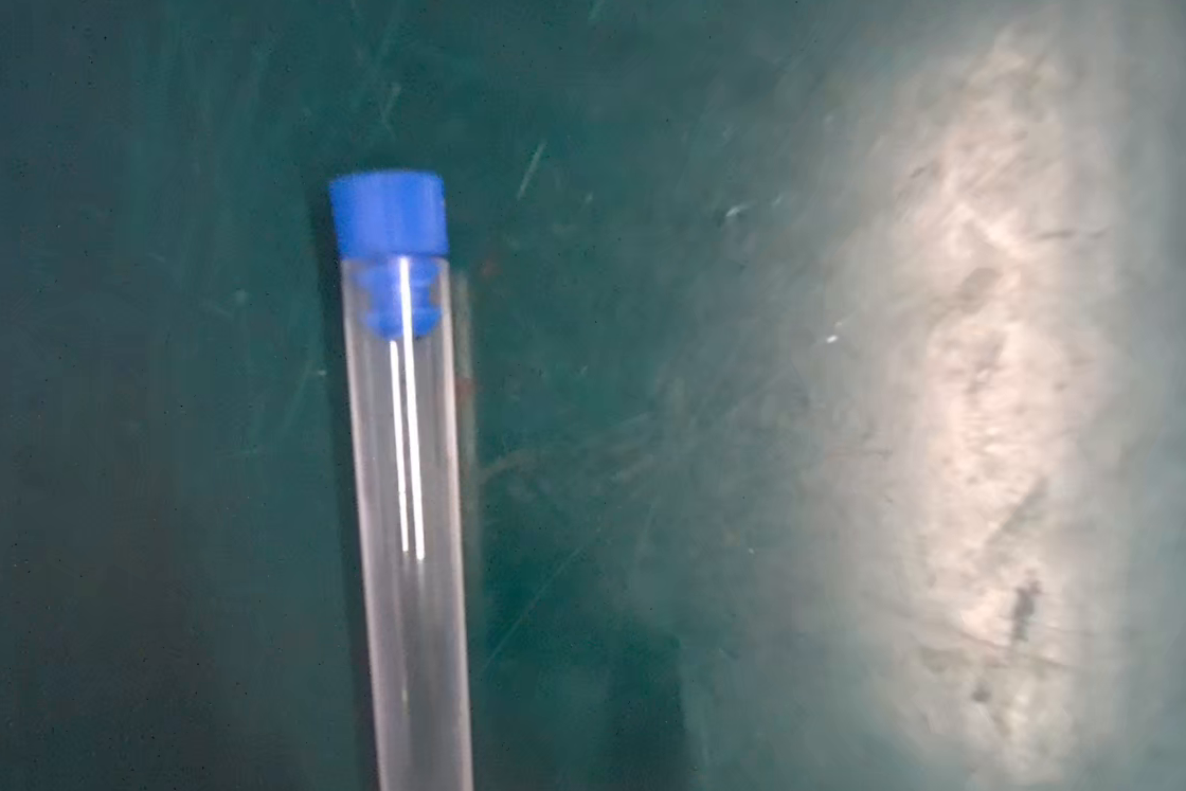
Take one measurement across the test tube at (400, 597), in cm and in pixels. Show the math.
True span ≈ 1.5 cm
Endpoints: (364, 600), (463, 593)
Span in the image = sqrt((463 - 364)^2 + (600 - 593)^2) = 99 px
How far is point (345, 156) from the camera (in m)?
0.104
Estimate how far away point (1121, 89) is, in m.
0.100
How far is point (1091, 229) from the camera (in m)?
0.103
